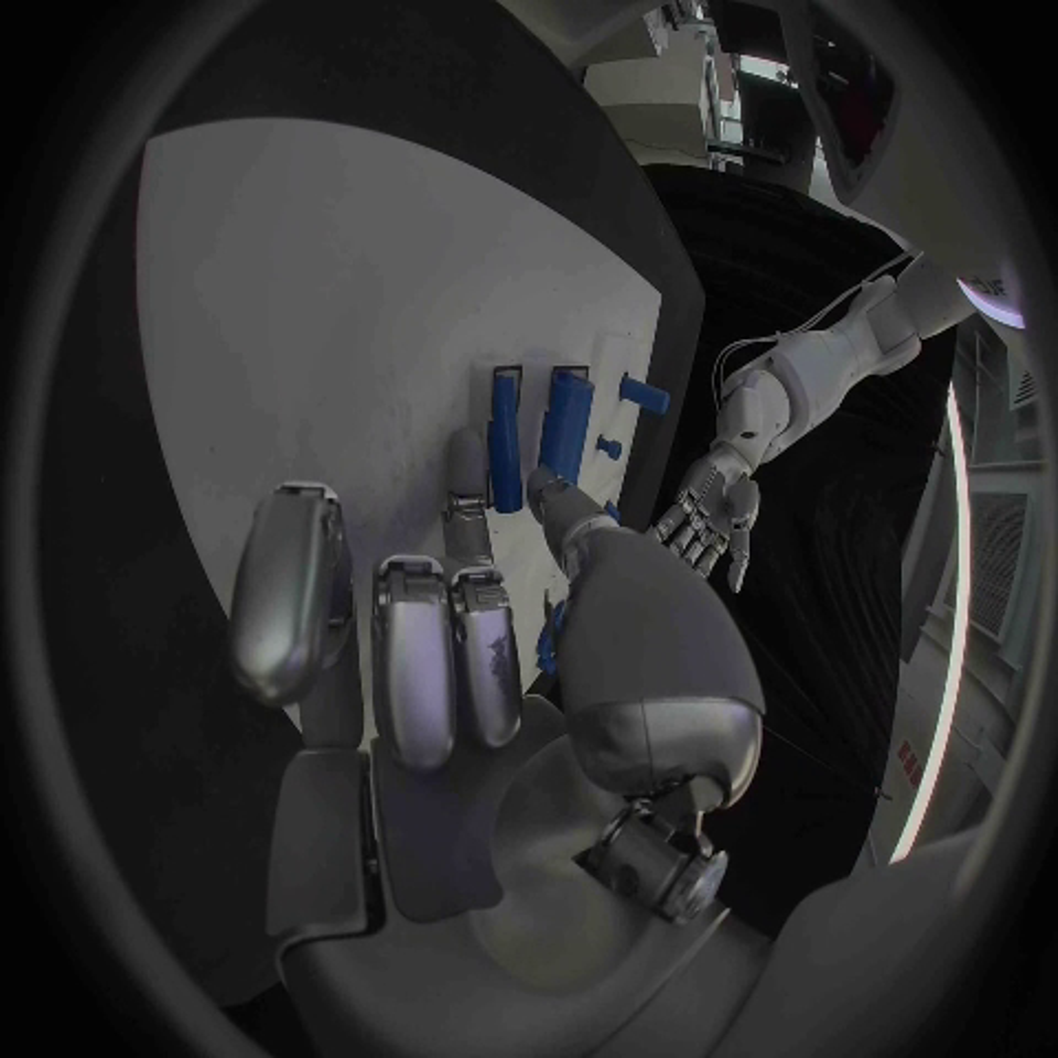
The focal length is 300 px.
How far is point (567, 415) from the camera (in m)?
0.14
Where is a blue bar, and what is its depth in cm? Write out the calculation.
Position in the image: (563, 439)
Edges: (545, 422), (587, 430)
Size in pixels = √((587 - 545)² + (430 - 422)²) = 43 px
Actual size ≈ 2.3 cm
Depth = focal length × actual size / size in pixels = 300 × 2.3 / 43 = 16.0 cm
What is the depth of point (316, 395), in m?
0.07
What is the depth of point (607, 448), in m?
0.24
